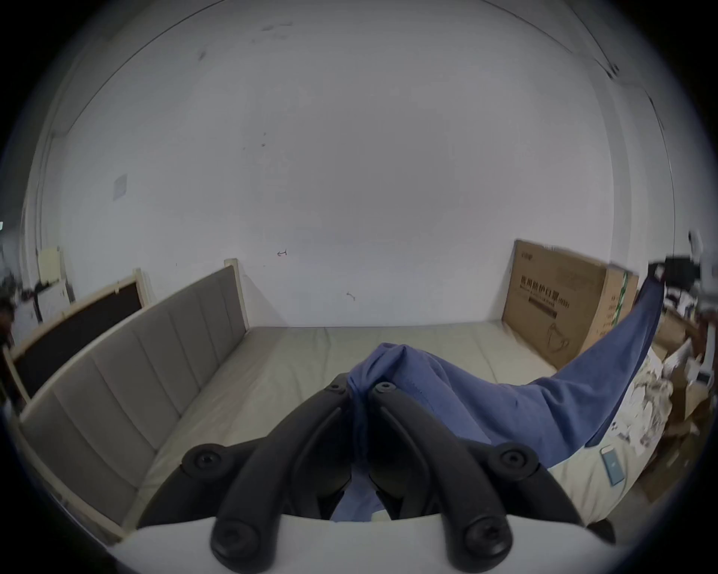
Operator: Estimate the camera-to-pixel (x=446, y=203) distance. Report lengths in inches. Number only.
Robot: 35.9
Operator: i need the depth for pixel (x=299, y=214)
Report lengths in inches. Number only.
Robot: 36.1
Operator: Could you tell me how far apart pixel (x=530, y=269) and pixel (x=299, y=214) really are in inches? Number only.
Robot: 46.8
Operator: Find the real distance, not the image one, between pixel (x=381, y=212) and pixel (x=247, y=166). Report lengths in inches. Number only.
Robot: 27.2
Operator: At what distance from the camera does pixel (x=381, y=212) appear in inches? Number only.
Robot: 36.4
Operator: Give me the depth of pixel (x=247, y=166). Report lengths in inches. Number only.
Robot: 32.5
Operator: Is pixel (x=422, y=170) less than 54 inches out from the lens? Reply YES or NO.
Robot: YES
